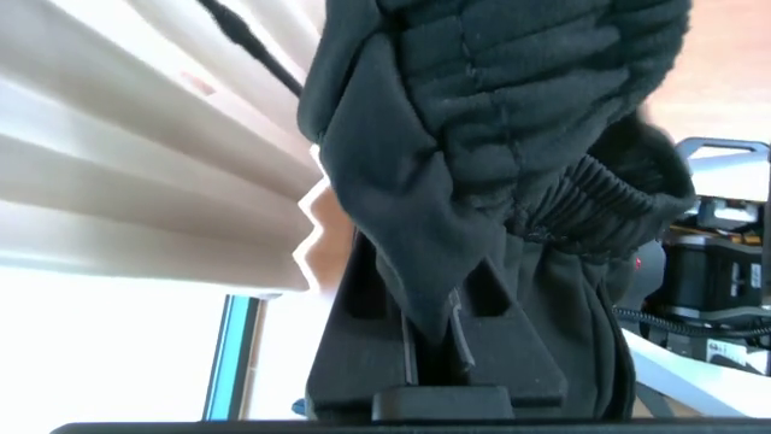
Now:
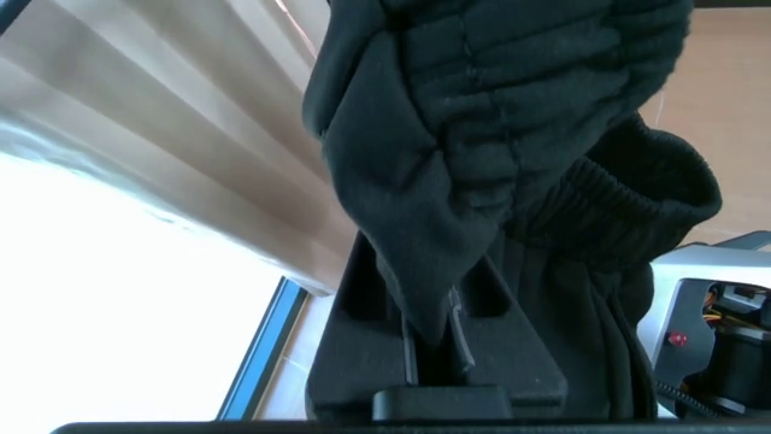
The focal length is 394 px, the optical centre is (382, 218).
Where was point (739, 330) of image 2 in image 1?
[682, 239]
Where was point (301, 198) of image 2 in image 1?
[220, 207]
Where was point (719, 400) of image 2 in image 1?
[675, 310]
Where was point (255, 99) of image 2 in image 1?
[126, 110]
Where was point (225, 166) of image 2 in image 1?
[114, 198]
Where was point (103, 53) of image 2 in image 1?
out of view
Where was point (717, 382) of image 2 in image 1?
[671, 294]
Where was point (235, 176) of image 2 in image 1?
[130, 206]
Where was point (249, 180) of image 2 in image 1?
[150, 205]
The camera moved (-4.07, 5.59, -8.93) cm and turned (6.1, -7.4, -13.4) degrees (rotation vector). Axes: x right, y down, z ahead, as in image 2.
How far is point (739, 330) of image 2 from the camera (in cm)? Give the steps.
Same point in image 1: (682, 239)
Lens distortion: small
Corrected for the turn = (682, 239) rotated by (-6.1, 7.4, 13.4) degrees = (759, 372)
Shift in y = 372 - 330 = 42 px
Pixels from centre = 372 - 218 = 154 px
Depth = (focal length * move down - pixels from centre * move ahead) / shift = (394 * 5.59 - 154 * (-8.93)) / 42 = (2202.46 - (-1375.22)) / 42 = 3577.68 / 42 = 85.2 cm
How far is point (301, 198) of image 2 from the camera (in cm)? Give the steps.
Same point in image 1: (220, 207)
Lens distortion: small
Corrected for the turn = (220, 207) rotated by (-6.1, 7.4, 13.4) degrees = (278, 218)
Shift in x = 278 - 301 = -23 px
Pixels from centre = 278 - 382 = -104 px
Depth = (focal length * move right - pixels from centre * move ahead) / shift = (394 * (-4.07) - (-104) * (-8.93)) / (-23) = (-1603.58 - 928.72) / (-23) = -2532.3 / (-23) = 110.1 cm
